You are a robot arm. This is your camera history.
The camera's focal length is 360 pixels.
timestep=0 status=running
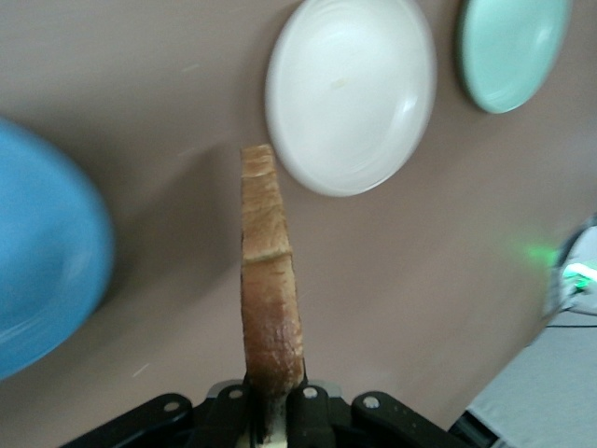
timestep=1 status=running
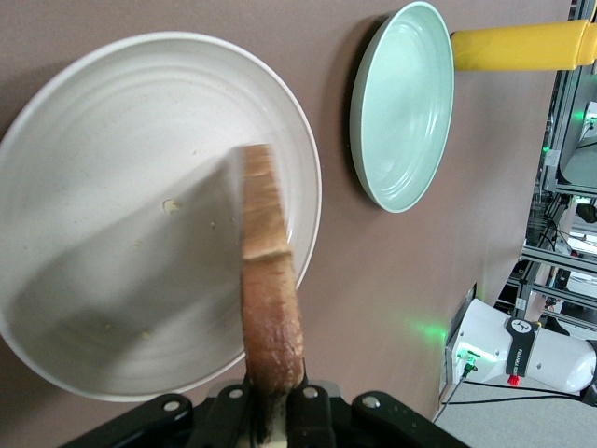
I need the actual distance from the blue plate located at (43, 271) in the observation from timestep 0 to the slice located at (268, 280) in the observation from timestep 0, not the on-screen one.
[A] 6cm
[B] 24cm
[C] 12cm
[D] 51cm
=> B
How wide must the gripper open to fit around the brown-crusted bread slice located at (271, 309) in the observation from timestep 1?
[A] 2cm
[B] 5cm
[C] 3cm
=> A
